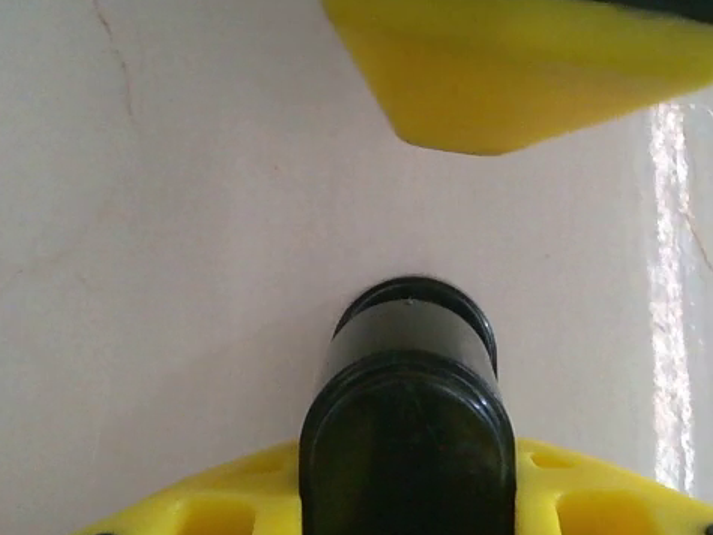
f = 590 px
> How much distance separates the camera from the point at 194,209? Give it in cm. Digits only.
14.0
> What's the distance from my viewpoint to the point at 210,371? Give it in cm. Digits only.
13.9
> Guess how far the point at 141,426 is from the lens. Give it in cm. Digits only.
14.0
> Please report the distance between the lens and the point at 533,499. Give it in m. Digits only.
0.069
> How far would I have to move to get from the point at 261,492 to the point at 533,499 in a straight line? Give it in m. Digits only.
0.033
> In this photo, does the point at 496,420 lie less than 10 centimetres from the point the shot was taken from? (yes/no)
Yes
